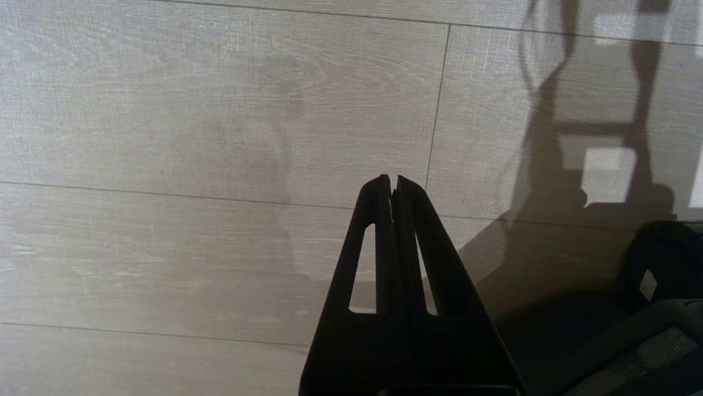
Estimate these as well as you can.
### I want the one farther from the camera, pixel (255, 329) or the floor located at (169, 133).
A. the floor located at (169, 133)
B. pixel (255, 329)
B. pixel (255, 329)

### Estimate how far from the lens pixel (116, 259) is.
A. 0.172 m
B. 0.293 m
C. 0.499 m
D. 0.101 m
C. 0.499 m

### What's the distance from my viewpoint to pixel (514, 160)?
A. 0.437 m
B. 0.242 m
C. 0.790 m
A. 0.437 m

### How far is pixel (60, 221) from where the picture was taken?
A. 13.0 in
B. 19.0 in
B. 19.0 in

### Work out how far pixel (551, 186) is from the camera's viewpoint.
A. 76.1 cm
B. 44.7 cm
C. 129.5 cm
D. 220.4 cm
B. 44.7 cm

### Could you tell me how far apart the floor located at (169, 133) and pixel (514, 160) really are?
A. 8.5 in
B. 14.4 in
B. 14.4 in

